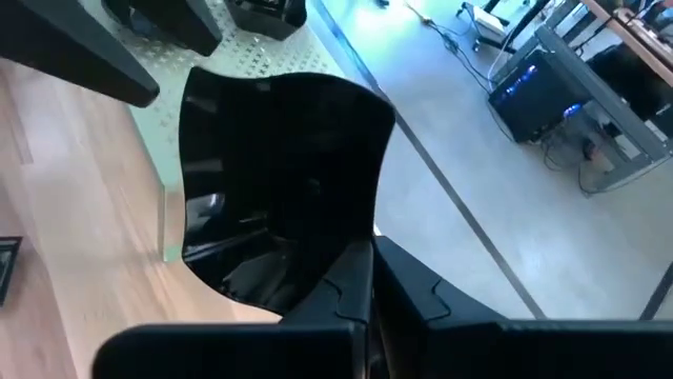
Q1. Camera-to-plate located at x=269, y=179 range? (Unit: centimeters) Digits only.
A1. 13.2

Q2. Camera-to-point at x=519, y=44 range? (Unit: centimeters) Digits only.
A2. 310.5

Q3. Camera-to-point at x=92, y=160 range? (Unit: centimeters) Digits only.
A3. 37.8

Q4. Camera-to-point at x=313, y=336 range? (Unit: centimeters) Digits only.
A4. 3.5

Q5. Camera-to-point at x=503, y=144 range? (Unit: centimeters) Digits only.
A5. 254.1

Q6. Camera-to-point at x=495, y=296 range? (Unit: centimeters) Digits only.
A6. 174.6

